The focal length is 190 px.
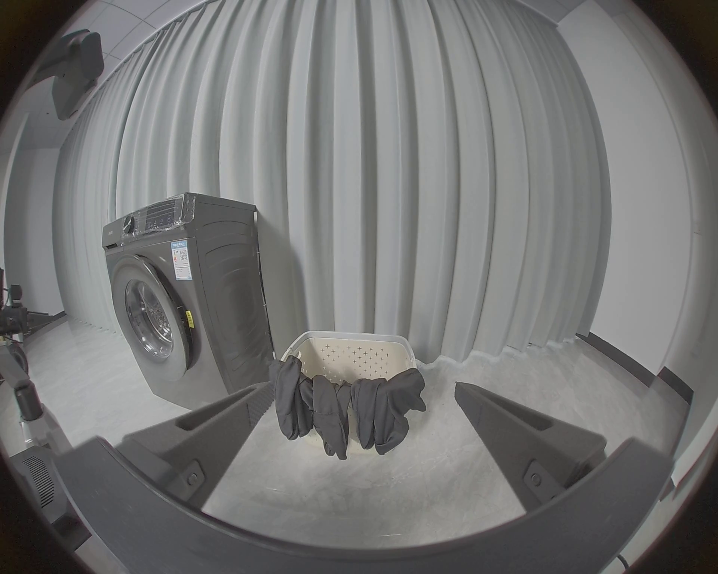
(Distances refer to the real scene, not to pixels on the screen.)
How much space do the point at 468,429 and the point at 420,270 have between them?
0.72m

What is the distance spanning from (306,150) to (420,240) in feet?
2.11

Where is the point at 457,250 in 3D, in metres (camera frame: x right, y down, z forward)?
(0.479, -0.179, 0.876)

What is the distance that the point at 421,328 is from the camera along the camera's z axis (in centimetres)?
95.5

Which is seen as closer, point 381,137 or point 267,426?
point 267,426

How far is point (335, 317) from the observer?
998 millimetres

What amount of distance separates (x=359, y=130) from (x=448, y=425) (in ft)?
4.05

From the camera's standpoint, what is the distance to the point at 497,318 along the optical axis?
0.94 m

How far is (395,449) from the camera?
21.49 inches

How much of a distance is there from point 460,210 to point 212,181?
127.2 centimetres

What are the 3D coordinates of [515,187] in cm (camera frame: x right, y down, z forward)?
(77.1, -49.2, 72.9)

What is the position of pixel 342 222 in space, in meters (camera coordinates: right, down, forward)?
(-0.074, -0.284, 0.836)

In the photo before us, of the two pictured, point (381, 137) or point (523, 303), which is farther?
point (523, 303)

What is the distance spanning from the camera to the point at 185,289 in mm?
441

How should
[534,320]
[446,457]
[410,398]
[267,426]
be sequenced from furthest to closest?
[534,320] → [267,426] → [446,457] → [410,398]

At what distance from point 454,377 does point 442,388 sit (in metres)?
0.11

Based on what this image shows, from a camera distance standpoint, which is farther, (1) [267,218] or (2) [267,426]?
(1) [267,218]

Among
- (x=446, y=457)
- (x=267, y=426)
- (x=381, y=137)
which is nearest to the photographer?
(x=446, y=457)

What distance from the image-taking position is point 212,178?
31.52 inches

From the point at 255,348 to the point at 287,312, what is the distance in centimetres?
25.5

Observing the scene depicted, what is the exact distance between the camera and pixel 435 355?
0.98 meters

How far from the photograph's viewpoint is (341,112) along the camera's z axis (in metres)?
0.69

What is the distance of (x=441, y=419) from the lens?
2.151 ft
